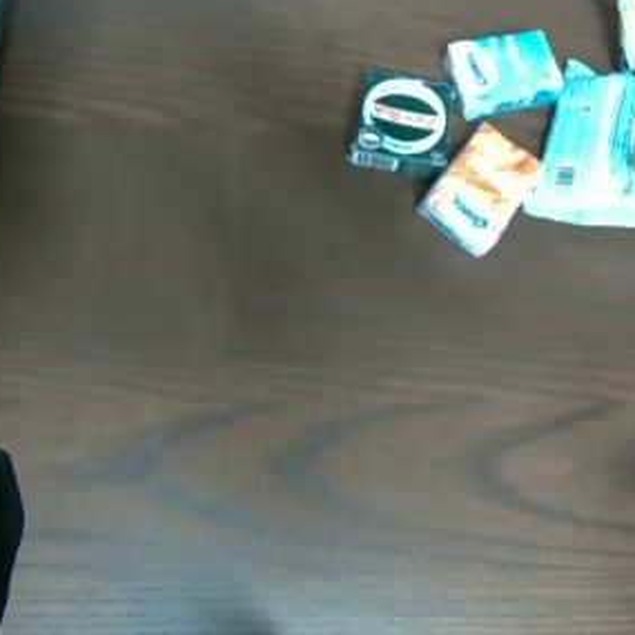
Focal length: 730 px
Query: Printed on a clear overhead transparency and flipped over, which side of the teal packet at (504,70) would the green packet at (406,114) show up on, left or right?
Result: Right.
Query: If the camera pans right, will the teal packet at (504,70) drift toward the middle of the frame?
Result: Yes.
